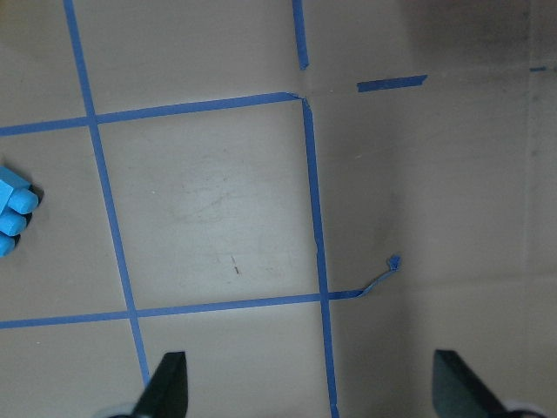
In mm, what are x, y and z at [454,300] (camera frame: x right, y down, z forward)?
(194, 106, 468)

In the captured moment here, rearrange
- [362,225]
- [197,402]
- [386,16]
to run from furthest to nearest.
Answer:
[197,402] > [362,225] > [386,16]

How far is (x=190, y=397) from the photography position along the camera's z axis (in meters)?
0.509

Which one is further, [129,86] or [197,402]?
[197,402]

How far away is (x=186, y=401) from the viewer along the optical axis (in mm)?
129

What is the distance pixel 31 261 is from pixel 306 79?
14.99 inches

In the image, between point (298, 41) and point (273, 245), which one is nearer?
point (298, 41)

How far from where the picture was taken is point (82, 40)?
0.416 m

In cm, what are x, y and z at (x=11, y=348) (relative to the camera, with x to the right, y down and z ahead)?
(-34.2, 17.6, 50.6)

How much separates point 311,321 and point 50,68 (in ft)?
1.304

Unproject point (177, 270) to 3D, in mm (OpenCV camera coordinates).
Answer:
(-125, 73, 473)

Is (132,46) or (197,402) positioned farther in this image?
(197,402)

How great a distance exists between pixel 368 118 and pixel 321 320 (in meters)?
0.236

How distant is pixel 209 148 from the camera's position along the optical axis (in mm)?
440

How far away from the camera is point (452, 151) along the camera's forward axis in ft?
1.417

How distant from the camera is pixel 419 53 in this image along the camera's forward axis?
410 millimetres

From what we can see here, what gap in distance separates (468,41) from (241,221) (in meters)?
0.299

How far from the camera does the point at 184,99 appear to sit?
43.0 cm

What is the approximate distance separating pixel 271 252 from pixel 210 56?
0.720ft

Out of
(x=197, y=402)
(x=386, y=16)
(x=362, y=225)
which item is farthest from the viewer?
(x=197, y=402)

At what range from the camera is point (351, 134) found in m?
0.432

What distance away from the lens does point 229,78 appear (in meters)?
0.422

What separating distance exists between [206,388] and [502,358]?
35.9 cm
